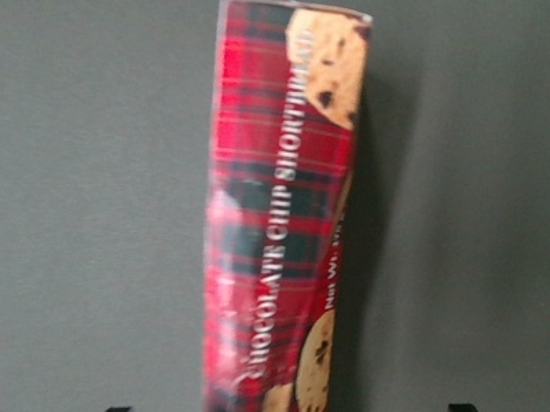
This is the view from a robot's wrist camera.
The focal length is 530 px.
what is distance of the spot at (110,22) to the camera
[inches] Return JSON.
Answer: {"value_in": 9.1}
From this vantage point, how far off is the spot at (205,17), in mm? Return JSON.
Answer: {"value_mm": 228}
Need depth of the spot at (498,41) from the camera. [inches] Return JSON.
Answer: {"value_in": 8.7}
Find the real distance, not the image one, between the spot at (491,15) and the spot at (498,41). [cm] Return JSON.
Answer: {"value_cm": 1.1}
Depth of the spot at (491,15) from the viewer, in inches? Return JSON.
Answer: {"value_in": 8.7}
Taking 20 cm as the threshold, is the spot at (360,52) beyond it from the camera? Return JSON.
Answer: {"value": false}
